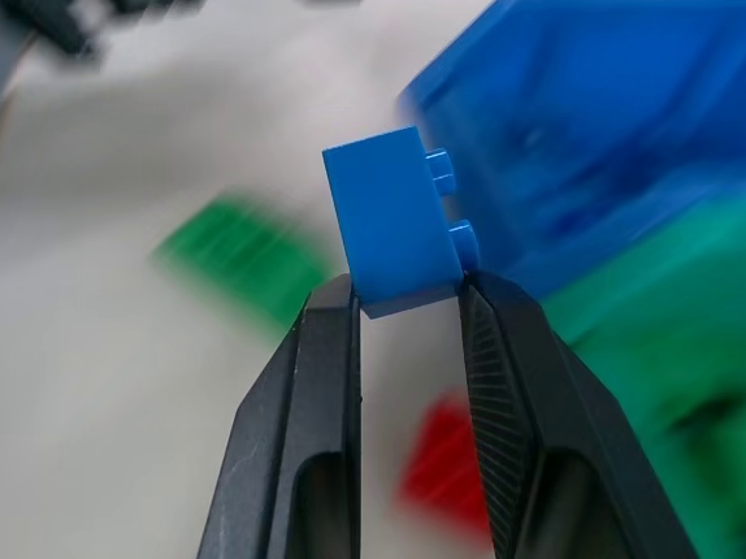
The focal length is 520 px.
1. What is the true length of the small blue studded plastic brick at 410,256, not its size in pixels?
roughly 3.4 cm
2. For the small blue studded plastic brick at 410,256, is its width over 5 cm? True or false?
false
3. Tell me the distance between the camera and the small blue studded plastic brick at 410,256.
roughly 9.5 cm
